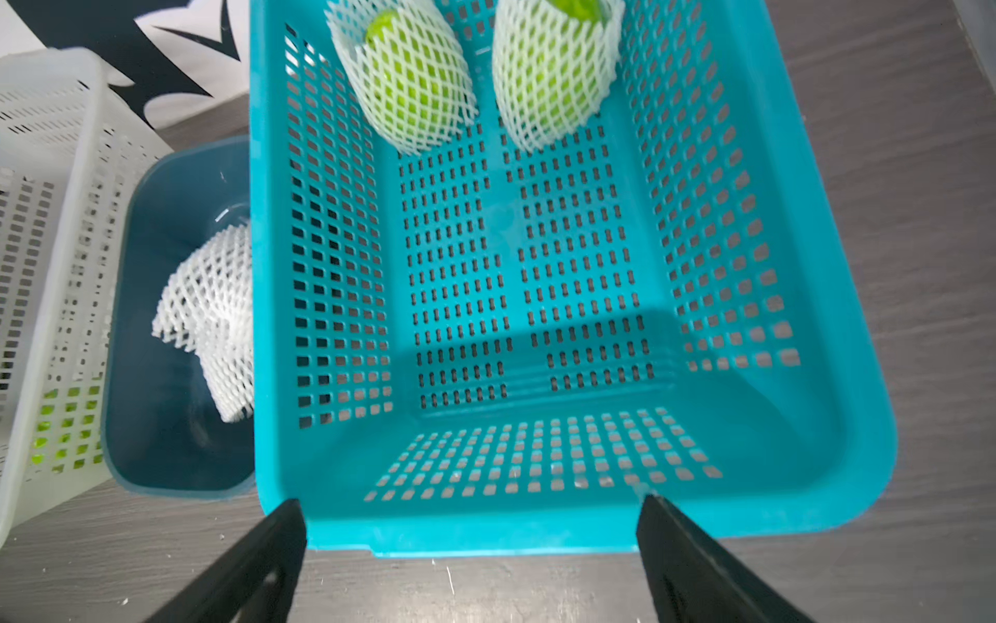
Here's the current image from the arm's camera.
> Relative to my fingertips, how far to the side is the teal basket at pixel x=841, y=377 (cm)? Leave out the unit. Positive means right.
+12.3
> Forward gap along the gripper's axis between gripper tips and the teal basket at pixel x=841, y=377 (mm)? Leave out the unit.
36
